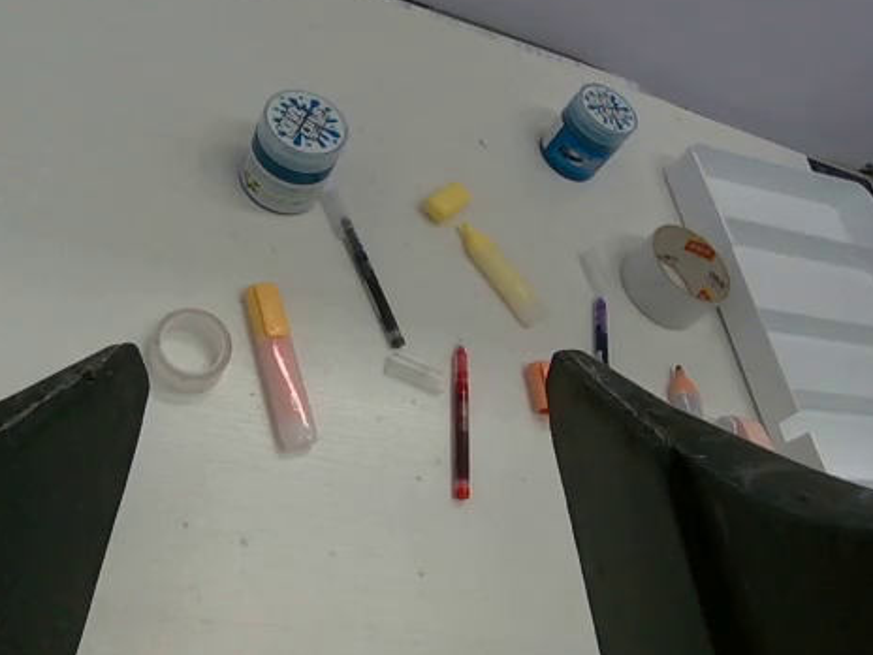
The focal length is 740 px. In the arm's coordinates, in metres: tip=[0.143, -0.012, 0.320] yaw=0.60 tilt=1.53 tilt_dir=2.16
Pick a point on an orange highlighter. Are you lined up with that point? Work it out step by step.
Orange highlighter: at (285, 394)
Going straight down, the gripper lands at: (132, 641)
Error right in the picture ≈ 0.065 m
Error up in the picture ≈ 0.148 m
Picture right, in the arm's axes = (cos(yaw), sin(yaw)) = (cos(0.60), sin(0.60)) = (0.825, 0.565)
Picture up, in the arm's axes = (-sin(yaw), cos(yaw)) = (-0.565, 0.825)
Move = error right × picture right + error up × picture up = 0.065 × (0.825, 0.565) + 0.148 × (-0.565, 0.825) = (-0.030, 0.159) m
New position = tip + move = (0.143, -0.012) + (-0.030, 0.159) = (0.113, 0.147) m
Length of the move = √((-0.030)² + 0.159²) = 0.162 m
Lined up (within 0.02 m)? 0.162 ≥ 0.02, so no
